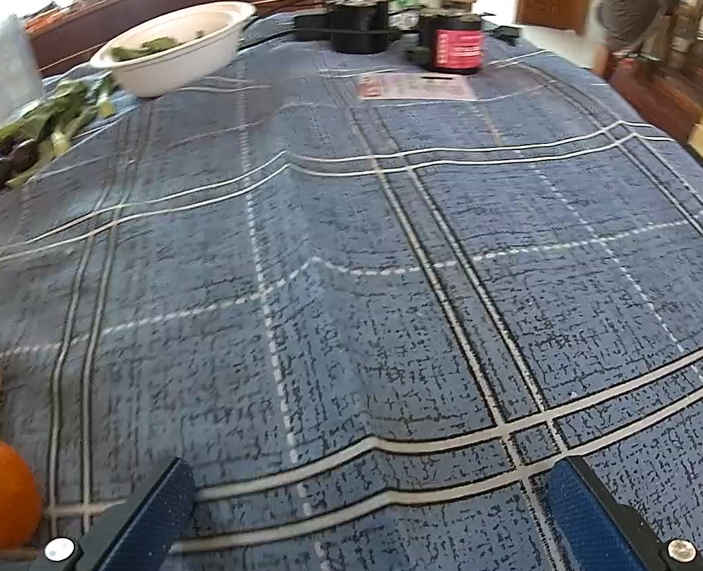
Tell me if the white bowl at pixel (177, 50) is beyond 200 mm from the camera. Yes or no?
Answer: Yes
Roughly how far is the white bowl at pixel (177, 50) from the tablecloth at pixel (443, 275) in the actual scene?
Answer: 272 mm
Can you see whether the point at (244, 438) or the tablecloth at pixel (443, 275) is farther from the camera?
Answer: The tablecloth at pixel (443, 275)
